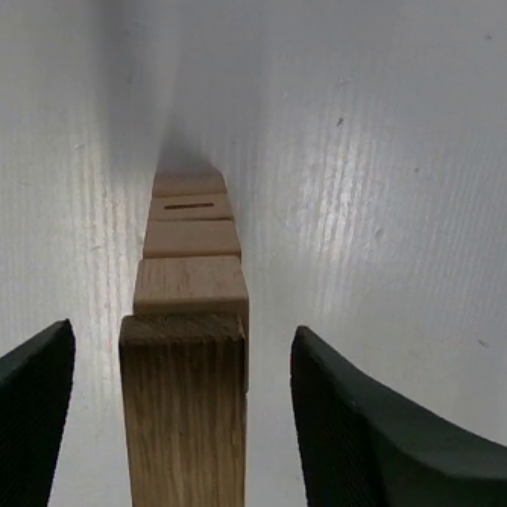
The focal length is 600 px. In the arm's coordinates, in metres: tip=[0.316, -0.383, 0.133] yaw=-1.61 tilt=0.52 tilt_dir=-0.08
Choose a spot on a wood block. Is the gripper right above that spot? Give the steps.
Wood block: at (182, 362)
Going straight down, the gripper lands at: (179, 334)
Error right in the picture: about 0.001 m
Error up in the picture: about -0.004 m
Picture right, in the arm's axes = (cos(yaw), sin(yaw)) = (cos(-1.61), sin(-1.61)) = (-0.039, -0.999)
Picture up, in the arm's axes = (-sin(yaw), cos(yaw)) = (0.999, -0.039)
Move = error right * picture right + error up * picture up = 0.001 * (-0.039, -0.999) + (-0.004) * (0.999, -0.039) = (-0.004, -0.001) m
New position = tip + move = (0.316, -0.383) + (-0.004, -0.001) = (0.312, -0.384) m
Distance to move = sqrt((-0.004)^2 + (-0.001)^2) = 0.004 m
Lined up (within 0.02 m)? 0.004 < 0.02, so yes
